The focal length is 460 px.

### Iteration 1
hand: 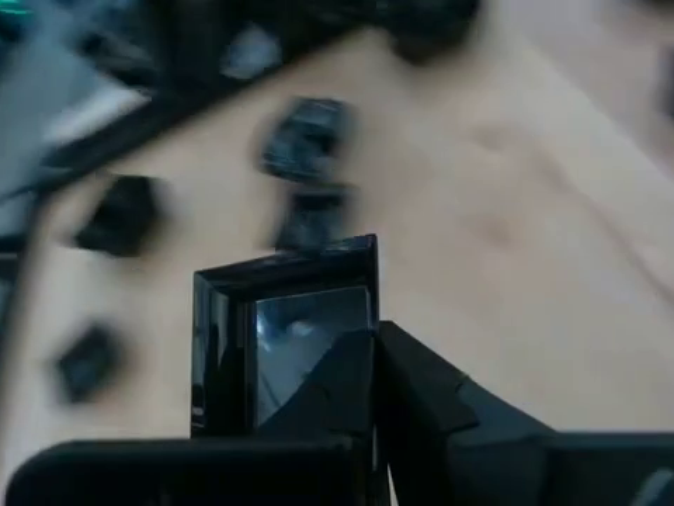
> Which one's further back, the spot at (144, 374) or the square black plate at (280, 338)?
the spot at (144, 374)
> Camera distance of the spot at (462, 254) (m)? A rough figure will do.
0.29 m
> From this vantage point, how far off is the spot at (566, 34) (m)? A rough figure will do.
0.36 m

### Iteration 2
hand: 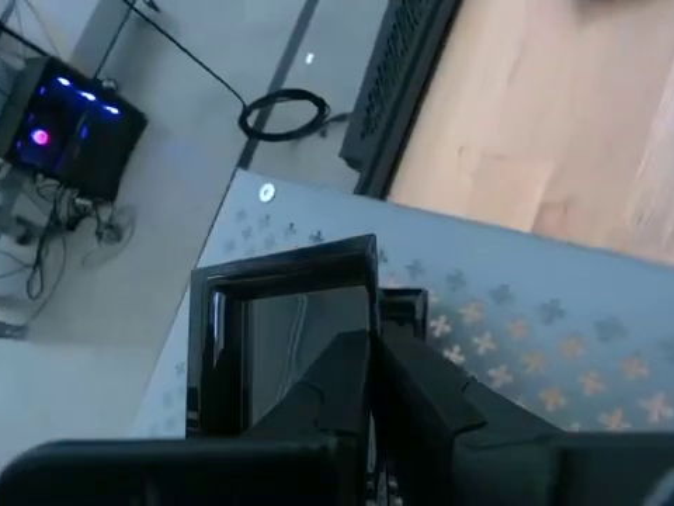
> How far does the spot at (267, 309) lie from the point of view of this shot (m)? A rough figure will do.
0.13 m
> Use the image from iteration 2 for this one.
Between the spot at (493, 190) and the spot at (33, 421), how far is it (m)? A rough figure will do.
2.24 m

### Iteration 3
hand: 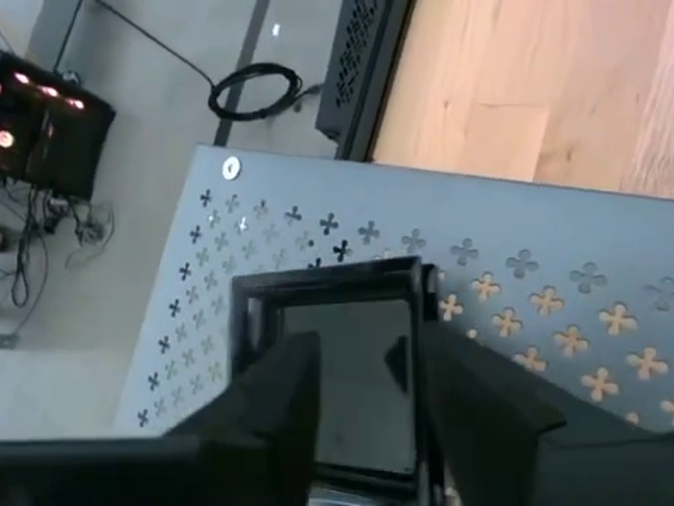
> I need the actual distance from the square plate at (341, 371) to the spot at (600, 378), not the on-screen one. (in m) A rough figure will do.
0.06 m

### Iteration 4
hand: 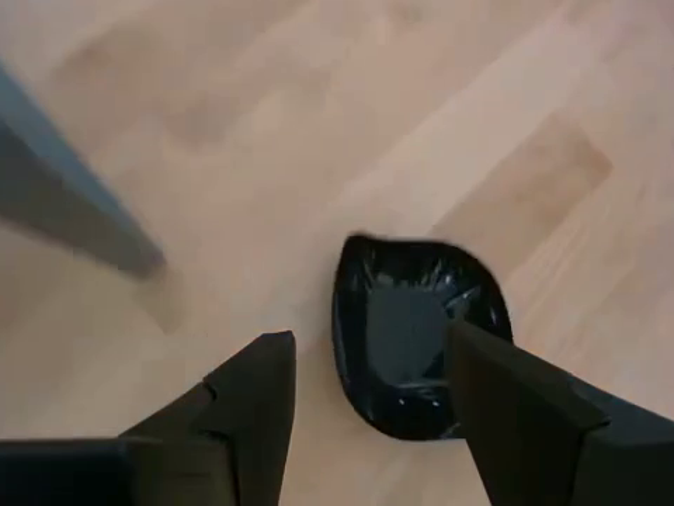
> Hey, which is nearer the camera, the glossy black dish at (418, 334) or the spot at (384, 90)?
the glossy black dish at (418, 334)
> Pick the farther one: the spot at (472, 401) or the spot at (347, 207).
the spot at (347, 207)
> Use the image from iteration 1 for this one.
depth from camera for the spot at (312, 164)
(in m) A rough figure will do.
0.37 m
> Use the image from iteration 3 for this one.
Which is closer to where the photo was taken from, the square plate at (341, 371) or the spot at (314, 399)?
the spot at (314, 399)
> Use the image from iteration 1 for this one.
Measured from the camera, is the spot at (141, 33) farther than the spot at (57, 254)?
no
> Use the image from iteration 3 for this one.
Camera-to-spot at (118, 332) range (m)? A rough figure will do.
1.72 m
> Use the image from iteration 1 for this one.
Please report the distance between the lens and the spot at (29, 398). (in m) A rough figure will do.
0.37 m
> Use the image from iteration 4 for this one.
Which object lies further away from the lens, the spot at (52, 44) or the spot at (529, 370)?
the spot at (52, 44)
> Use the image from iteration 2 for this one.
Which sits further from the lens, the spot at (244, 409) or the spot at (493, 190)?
the spot at (493, 190)
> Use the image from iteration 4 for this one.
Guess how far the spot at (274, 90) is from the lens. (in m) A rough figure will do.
0.24 m
